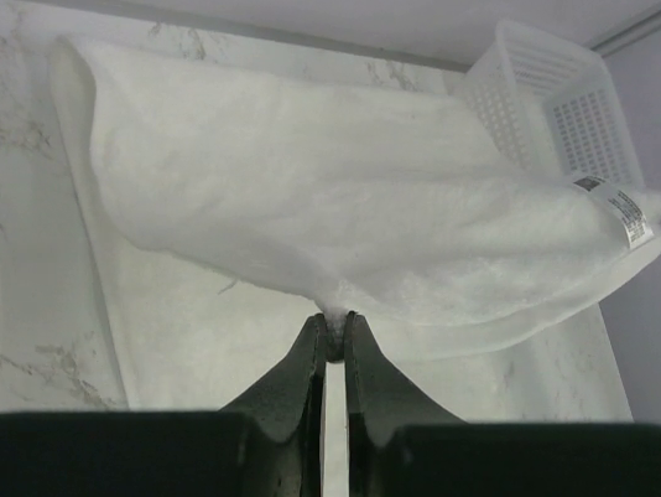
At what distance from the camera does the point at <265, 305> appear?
approximately 39.6cm

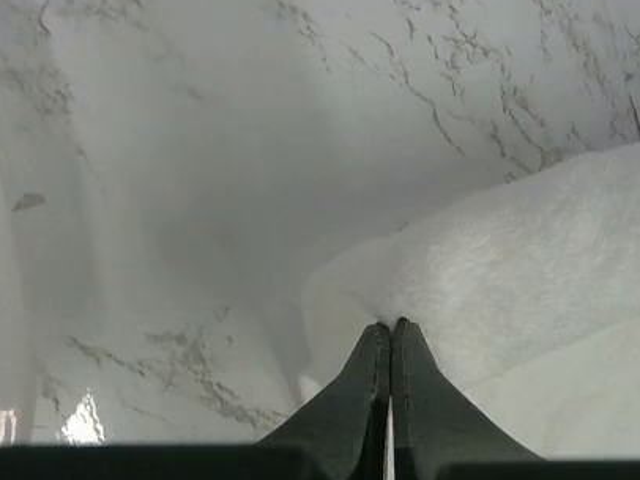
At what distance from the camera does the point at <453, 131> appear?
approximately 29.2cm

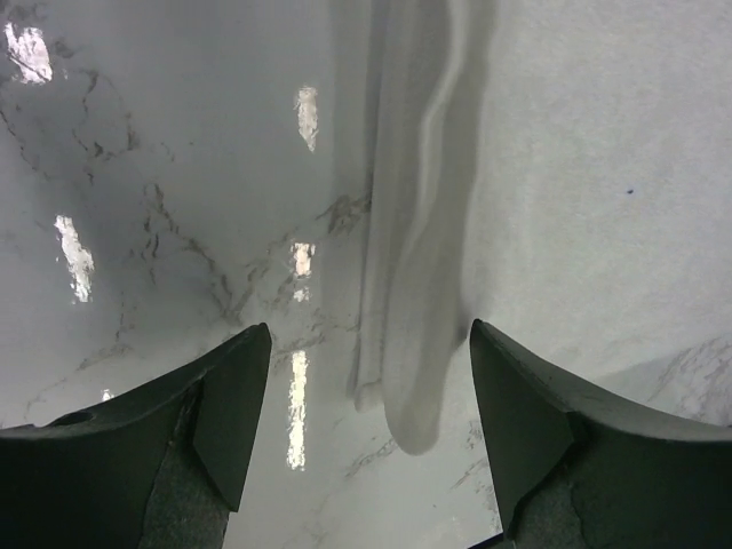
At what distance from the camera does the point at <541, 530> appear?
approximately 8.7cm

